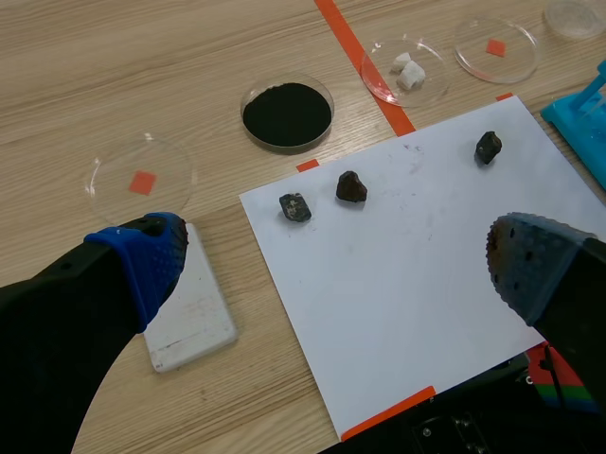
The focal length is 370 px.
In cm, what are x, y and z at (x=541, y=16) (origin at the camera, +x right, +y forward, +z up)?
(27.0, 42.3, 25.0)

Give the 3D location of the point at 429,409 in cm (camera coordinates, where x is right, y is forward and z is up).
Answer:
(8.9, 26.7, -12.7)

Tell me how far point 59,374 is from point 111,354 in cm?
1.5

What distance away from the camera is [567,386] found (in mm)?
273

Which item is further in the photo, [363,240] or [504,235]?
[363,240]

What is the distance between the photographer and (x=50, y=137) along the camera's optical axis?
13.60 inches

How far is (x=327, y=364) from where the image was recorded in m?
0.28

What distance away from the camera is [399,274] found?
30.3 cm

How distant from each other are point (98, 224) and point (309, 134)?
0.658 ft

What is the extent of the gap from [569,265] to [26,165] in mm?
407

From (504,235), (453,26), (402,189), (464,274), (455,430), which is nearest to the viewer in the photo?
(504,235)

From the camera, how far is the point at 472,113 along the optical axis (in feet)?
1.21

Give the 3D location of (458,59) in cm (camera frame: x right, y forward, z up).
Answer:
(16.3, 39.4, 18.7)

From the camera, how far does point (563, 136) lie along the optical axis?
35.3 centimetres

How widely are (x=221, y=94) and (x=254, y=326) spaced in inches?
9.09

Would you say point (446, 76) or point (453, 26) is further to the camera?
point (453, 26)

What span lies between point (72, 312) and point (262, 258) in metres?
0.24

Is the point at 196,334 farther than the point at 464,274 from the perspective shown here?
No

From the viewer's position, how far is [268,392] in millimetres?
268

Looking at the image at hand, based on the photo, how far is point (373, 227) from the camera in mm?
319

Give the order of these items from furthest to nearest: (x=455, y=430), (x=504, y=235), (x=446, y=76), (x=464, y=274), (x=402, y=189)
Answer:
(x=446, y=76) > (x=402, y=189) > (x=464, y=274) > (x=455, y=430) > (x=504, y=235)

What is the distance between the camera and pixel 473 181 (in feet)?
1.11

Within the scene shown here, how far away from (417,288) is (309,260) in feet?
0.29
